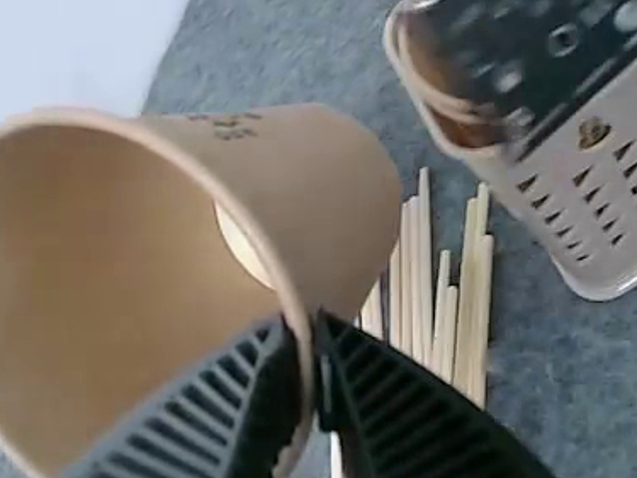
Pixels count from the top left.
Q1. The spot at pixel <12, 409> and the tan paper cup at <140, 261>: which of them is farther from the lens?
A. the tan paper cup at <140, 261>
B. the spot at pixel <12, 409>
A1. A

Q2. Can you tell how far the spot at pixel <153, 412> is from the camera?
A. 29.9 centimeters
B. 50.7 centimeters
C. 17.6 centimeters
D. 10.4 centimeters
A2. D

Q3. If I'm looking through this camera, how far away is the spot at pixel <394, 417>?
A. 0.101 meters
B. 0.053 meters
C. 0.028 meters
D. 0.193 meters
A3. A

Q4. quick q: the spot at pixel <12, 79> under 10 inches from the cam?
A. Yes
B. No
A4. B

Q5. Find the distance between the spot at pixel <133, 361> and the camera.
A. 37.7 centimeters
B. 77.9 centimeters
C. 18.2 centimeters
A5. C

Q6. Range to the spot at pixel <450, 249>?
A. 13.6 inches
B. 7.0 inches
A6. A

